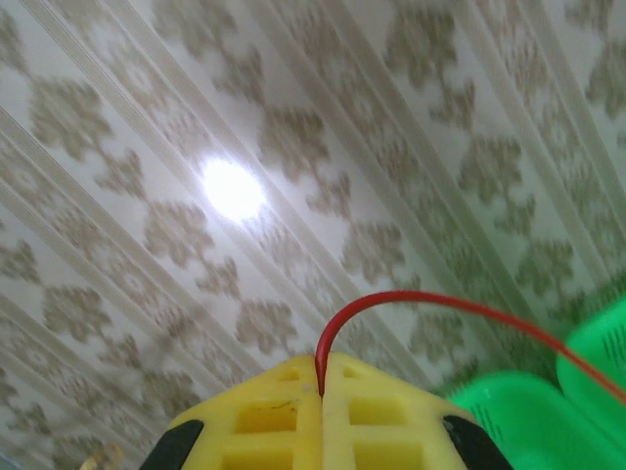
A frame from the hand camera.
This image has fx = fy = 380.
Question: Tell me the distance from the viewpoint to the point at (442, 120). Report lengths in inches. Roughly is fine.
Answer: 14 in

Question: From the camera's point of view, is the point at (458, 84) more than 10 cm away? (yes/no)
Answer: yes

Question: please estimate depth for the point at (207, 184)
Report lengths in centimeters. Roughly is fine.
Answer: 36 cm

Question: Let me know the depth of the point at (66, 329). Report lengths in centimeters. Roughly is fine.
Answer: 39 cm

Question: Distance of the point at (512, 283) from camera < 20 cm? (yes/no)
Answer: no

